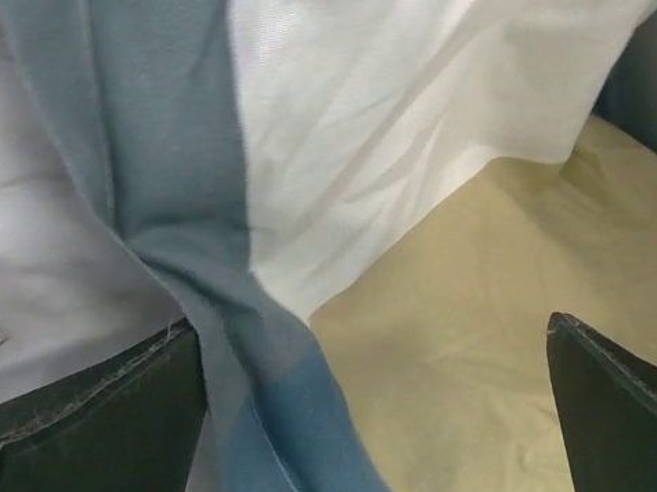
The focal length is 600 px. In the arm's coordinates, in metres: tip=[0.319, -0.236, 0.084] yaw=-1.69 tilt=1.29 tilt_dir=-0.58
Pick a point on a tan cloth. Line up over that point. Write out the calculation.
Tan cloth: pixel (588, 239)
Spot straight below the gripper: (272, 328)
Offset right in the image: about 0.106 m
Offset up in the image: about 0.035 m
Image right, in the arm's axes = (cos(yaw), sin(yaw)) = (cos(-1.69), sin(-1.69)) = (-0.119, -0.993)
Image up, in the arm's axes = (-sin(yaw), cos(yaw)) = (0.993, -0.119)
Move = offset right * image right + offset up * image up = 0.106 * (-0.119, -0.993) + 0.035 * (0.993, -0.119) = (0.022, -0.109) m
Goal = tip + move = (0.319, -0.236) + (0.022, -0.109) = (0.341, -0.345) m
Distance to move = sqrt(0.022^2 + (-0.109)^2) = 0.111 m
Lined up to begin with (within 0.02 m)? 0.111 >= 0.02, so no
